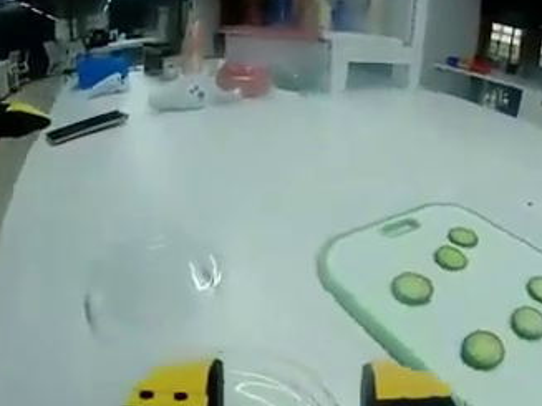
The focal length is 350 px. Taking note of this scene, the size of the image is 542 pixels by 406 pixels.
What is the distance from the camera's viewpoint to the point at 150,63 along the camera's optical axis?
1181mm

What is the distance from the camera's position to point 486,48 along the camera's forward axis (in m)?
3.103

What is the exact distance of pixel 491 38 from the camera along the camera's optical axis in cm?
302.7

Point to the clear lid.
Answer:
(156, 285)

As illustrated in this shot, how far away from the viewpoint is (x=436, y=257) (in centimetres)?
27.0

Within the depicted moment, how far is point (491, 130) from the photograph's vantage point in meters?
0.680

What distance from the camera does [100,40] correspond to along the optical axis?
5710 millimetres

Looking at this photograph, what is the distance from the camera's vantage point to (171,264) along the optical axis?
0.901ft

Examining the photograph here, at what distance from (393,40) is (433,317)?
0.954 metres

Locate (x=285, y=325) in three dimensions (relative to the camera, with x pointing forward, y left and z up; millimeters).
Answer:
(221, -9, -81)

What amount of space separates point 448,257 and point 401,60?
2.952 ft

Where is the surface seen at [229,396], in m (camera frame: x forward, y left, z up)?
(0.172, 0.025, -0.107)

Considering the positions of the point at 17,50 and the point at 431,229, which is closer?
the point at 431,229

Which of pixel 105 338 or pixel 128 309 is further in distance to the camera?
pixel 128 309

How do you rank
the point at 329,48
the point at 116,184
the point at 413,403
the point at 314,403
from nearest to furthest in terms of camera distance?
the point at 413,403 → the point at 314,403 → the point at 116,184 → the point at 329,48

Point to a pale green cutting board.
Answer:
[494, 327]

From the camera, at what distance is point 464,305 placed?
21.9 cm

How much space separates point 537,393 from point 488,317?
7.2 centimetres

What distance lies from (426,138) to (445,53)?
2653 millimetres
